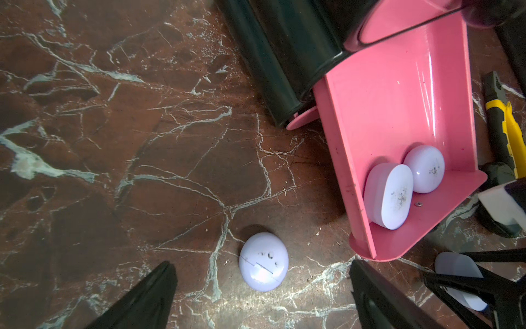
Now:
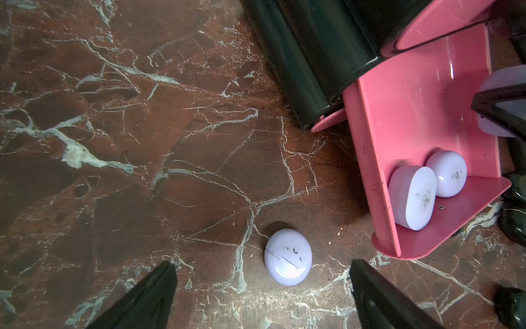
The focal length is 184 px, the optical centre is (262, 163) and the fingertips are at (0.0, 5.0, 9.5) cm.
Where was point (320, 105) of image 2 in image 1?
[294, 102]
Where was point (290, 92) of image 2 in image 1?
[263, 88]
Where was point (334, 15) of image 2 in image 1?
[298, 4]
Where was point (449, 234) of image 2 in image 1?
[426, 231]
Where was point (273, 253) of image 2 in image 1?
[247, 259]
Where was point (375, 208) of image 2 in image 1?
[350, 210]
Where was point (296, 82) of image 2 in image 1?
[268, 78]
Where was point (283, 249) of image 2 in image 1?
[257, 255]
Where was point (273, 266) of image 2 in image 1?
[247, 272]
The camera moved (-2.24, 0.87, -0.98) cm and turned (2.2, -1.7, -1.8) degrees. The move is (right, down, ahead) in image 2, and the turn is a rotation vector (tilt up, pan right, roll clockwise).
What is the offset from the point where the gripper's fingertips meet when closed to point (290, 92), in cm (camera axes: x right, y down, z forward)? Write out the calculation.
Same point in image 1: (263, 88)
Lens distortion: small
Without the rotation = (263, 88) rotated by (-2.2, 1.7, 1.8) degrees = (271, 96)
Shift in x = 271 - 290 = -19 px
Pixels from centre = 271 - 262 = 9 px
Depth = (focal length · move right - pixels from centre · move ahead) / shift = (184 · (-2.24) - 9 · (-0.98)) / (-19) = (-412.16 - (-8.82)) / (-19) = -403.34 / (-19) = 21.2 cm
Right of the camera ≈ 3.2 cm
Down from the camera ≈ -7.7 cm
Offset = (right, down, depth) - fingertips = (3.2, -7.7, 21.2) - (0.0, 5.0, 9.5) = (3.2, -12.7, 11.7) cm
Would closing now pinch that exact spot? no
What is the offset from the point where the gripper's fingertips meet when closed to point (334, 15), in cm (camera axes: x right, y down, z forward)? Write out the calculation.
Same point in image 1: (298, 4)
Lens distortion: small
Without the rotation = (298, 4) rotated by (-2.2, 1.7, 1.8) degrees = (307, 16)
Shift in x = 307 - 334 = -27 px
Pixels from centre = 307 - 262 = 45 px
Depth = (focal length · move right - pixels from centre · move ahead) / shift = (184 · (-2.24) - 45 · (-0.98)) / (-27) = (-412.16 - (-44.1)) / (-27) = -368.06 / (-27) = 13.6 cm
Right of the camera ≈ 5.3 cm
Down from the camera ≈ -10.3 cm
Offset = (right, down, depth) - fingertips = (5.3, -10.3, 13.6) - (0.0, 5.0, 9.5) = (5.3, -15.3, 4.1) cm
Would closing now pinch that exact spot? no
